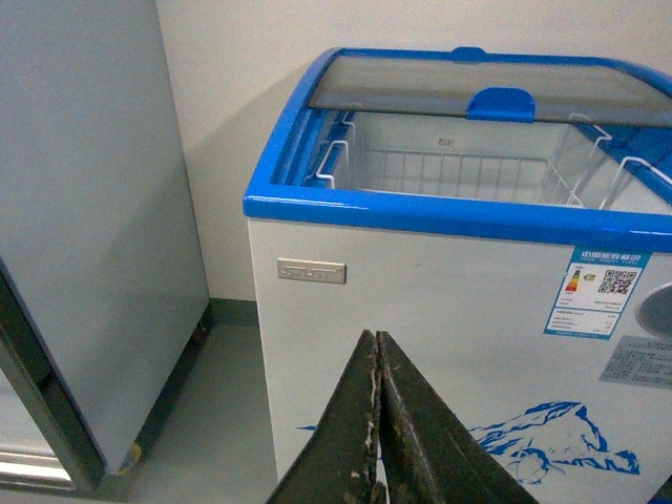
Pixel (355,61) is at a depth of 28.7 in.
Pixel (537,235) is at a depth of 14.4 in.
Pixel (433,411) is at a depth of 2.8 in.
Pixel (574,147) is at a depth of 29.6 in.
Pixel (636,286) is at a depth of 15.1 in.
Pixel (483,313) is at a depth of 16.7 in.
